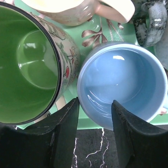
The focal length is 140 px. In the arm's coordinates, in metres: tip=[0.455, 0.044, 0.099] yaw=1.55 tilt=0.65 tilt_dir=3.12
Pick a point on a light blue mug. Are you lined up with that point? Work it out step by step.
Light blue mug: pixel (123, 80)
Spot straight below the gripper: (95, 91)
Gap right in the image ≈ 0.040 m
Gap up in the image ≈ 0.015 m
Image right, in the arm's axes = (cos(yaw), sin(yaw)) = (cos(1.55), sin(1.55)) = (0.021, 1.000)
Image up, in the arm's axes = (-sin(yaw), cos(yaw)) = (-1.000, 0.021)
Move = gap right × image right + gap up × image up = 0.040 × (0.021, 1.000) + 0.015 × (-1.000, 0.021) = (-0.014, 0.040) m
Target = tip + move = (0.455, 0.044) + (-0.014, 0.040) = (0.441, 0.084) m
Distance to move = √((-0.014)² + 0.040²) = 0.042 m
Lined up (within 0.02 m)? 0.042 ≥ 0.02, so no
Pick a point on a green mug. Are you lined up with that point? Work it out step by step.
Green mug: pixel (25, 59)
Spot straight below the gripper: (95, 91)
Gap right in the image ≈ -0.107 m
Gap up in the image ≈ 0.043 m
Image right, in the arm's axes = (cos(yaw), sin(yaw)) = (cos(1.55), sin(1.55)) = (0.021, 1.000)
Image up, in the arm's axes = (-sin(yaw), cos(yaw)) = (-1.000, 0.021)
Move = gap right × image right + gap up × image up = -0.107 × (0.021, 1.000) + 0.043 × (-1.000, 0.021) = (-0.045, -0.106) m
Target = tip + move = (0.455, 0.044) + (-0.045, -0.106) = (0.410, -0.062) m
Distance to move = √((-0.045)² + (-0.106)²) = 0.115 m
Lined up (within 0.02 m)? 0.115 ≥ 0.02, so no
